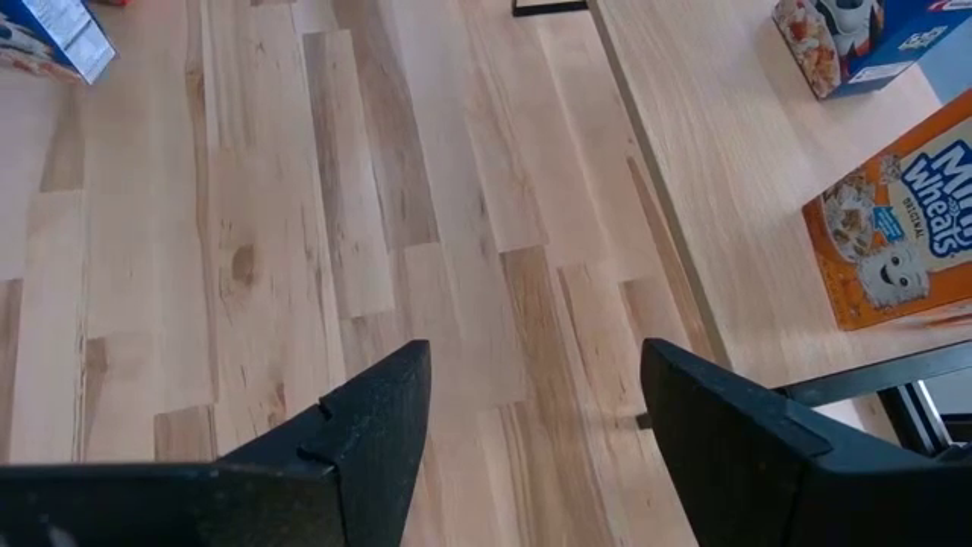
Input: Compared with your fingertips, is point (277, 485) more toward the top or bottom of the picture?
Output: Bottom
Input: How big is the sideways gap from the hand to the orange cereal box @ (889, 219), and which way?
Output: Right 16.4 centimetres
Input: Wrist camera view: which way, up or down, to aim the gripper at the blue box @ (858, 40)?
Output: Up
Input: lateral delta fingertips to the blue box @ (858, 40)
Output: Right 18.5 centimetres
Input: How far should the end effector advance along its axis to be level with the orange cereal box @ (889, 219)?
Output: 11.5 centimetres
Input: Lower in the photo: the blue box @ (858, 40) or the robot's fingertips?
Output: The robot's fingertips
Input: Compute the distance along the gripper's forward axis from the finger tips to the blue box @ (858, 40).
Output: 19.5 centimetres
